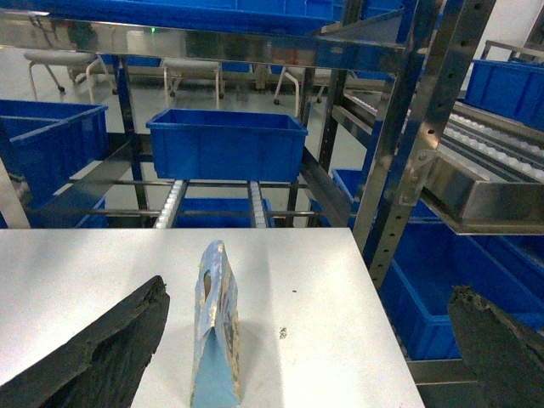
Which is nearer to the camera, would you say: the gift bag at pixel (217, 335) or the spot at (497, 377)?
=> The spot at (497, 377).
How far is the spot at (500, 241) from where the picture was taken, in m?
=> Approx. 1.11 m.
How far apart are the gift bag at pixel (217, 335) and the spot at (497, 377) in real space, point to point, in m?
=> Approx. 0.27 m.
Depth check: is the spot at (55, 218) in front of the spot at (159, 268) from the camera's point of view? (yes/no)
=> No.
